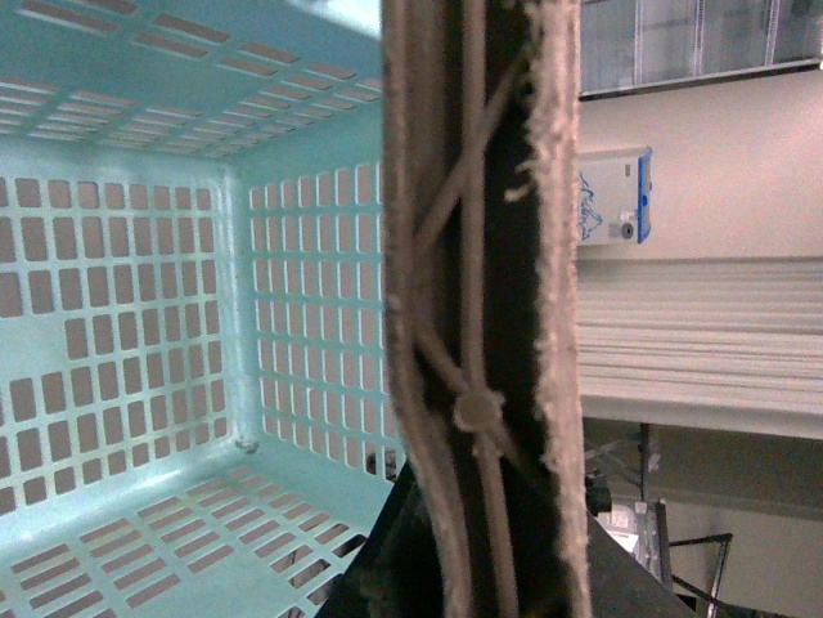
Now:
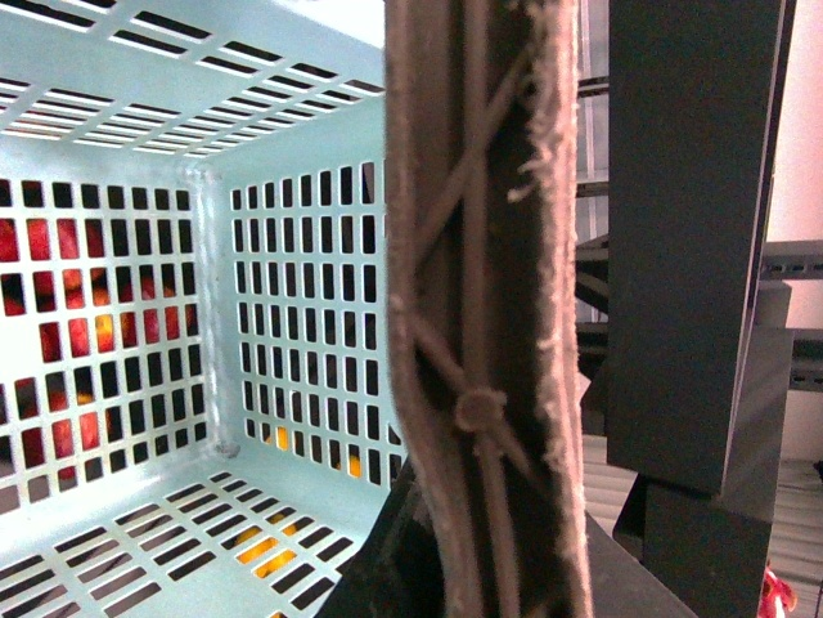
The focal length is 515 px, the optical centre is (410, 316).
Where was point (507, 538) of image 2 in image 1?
on the gripper
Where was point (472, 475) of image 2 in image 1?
on the gripper
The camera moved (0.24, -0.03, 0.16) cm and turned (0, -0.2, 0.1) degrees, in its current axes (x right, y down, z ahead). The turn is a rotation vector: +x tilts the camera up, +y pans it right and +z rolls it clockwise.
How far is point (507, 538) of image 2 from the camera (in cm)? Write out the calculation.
Same point in image 1: it moves with the camera, so can't triangulate
Estimated depth ≈ 5.3 cm
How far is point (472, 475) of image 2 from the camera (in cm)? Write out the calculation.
Same point in image 1: it moves with the camera, so can't triangulate
Estimated depth ≈ 5.5 cm
